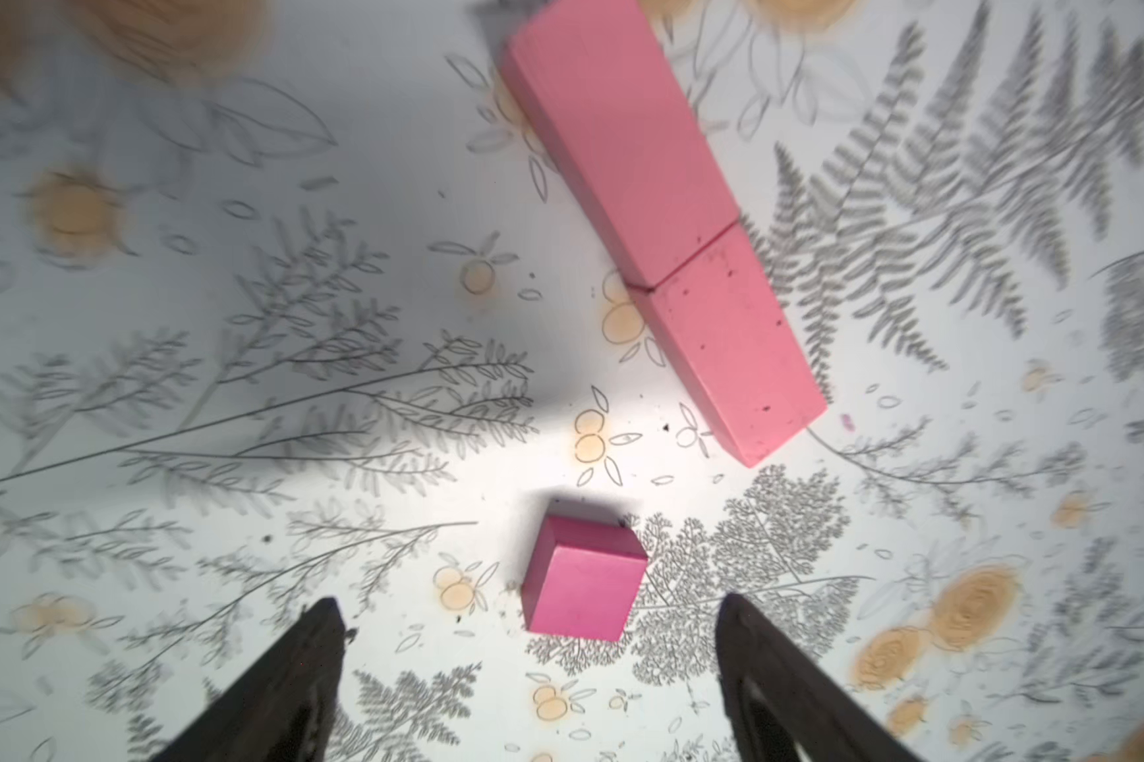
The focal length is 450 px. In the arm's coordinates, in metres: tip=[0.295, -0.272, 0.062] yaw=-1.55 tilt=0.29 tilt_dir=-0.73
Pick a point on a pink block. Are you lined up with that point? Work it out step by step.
Pink block: at (585, 571)
Going straight down, the gripper lands at: (495, 505)
Error right in the image ≈ 0.025 m
Error up in the image ≈ -0.016 m
Image right, in the arm's axes = (cos(yaw), sin(yaw)) = (cos(-1.55), sin(-1.55)) = (0.021, -1.000)
Image up, in the arm's axes = (-sin(yaw), cos(yaw)) = (1.000, 0.021)
Move = error right * image right + error up * image up = 0.025 * (0.021, -1.000) + (-0.016) * (1.000, 0.021) = (-0.015, -0.025) m
New position = tip + move = (0.295, -0.272) + (-0.015, -0.025) = (0.280, -0.297) m
Length of the move = sqrt((-0.015)^2 + (-0.025)^2) = 0.029 m
Lined up (within 0.02 m)? 0.029 >= 0.02, so no
